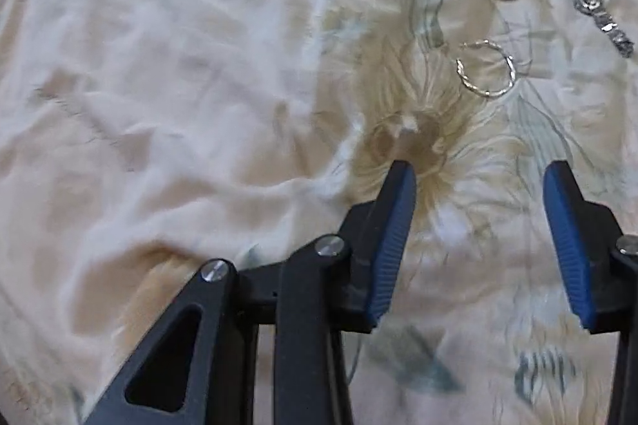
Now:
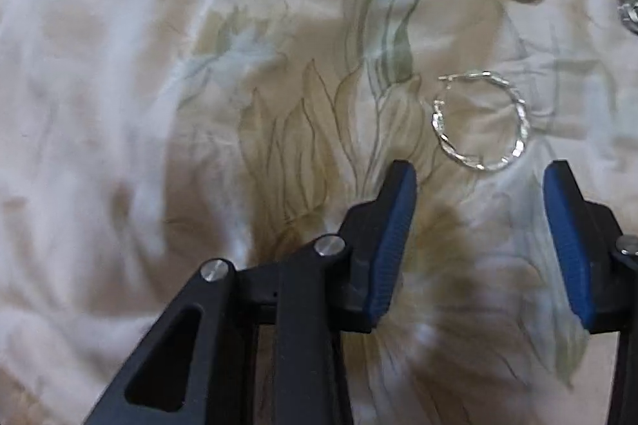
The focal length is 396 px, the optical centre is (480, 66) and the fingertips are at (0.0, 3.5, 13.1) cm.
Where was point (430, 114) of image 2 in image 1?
[455, 64]
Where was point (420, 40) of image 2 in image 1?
[445, 23]
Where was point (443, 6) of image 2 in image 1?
[457, 4]
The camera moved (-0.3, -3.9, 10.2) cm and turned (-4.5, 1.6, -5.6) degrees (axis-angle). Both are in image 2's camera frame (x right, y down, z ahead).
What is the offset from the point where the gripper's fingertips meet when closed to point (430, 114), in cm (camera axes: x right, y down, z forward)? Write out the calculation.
Match in image 1: (455, 64)
Lens distortion: small
Corrected for the turn = (455, 64) rotated by (4.5, -1.6, 5.6) degrees = (446, 30)
Shift in y = 30 − 114 = -84 px
Pixels from centre = 30 − 66 = -36 px
Depth = (focal length × move down − pixels from centre × move ahead) ÷ shift = (396 × (-3.9) − (-36) × 10.2) ÷ (-84) = (-1544.4 − (-367.2)) ÷ (-84) = -1177.2 ÷ (-84) = 14.0 cm
Right of the camera = (x − centre x) × depth ÷ focal length = (430 − 480) × 14.0 ÷ 396 = -1.8 cm
Down from the camera = (y − centre y) × depth ÷ focal length = (114 − 66) × 14.0 ÷ 396 = 1.7 cm
From the fingertips = (right, down, depth) − fingertips = (-1.8, 1.7, 14.0) − (0.0, 3.5, 13.1) = (-1.8, -1.8, 0.9) cm
Between the fingers? maybe
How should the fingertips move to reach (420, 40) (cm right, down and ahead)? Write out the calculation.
Match in image 1: (445, 23)
Lens distortion: small
Corrected for the turn = (445, 23) rotated by (4.5, -1.6, 5.6) degrees = (439, -13)
Shift in y = -13 − 40 = -53 px
Pixels from centre = -13 − 66 = -79 px
Depth = (focal length × move down − pixels from centre × move ahead) ÷ shift = (396 × (-3.9) − (-79) × 10.2) ÷ (-53) = (-1544.4 − (-805.8)) ÷ (-53) = -738.6 ÷ (-53) = 13.9 cm
Right of the camera = (x − centre x) × depth ÷ focal length = (420 − 480) × 13.9 ÷ 396 = -2.1 cm
Down from the camera = (y − centre y) × depth ÷ focal length = (40 − 66) × 13.9 ÷ 396 = -0.9 cm
From the fingertips = (right, down, depth) − fingertips = (-2.1, -0.9, 13.9) − (0.0, 3.5, 13.1) = (-2.1, -4.4, 0.8) cm
Between the fingers? no
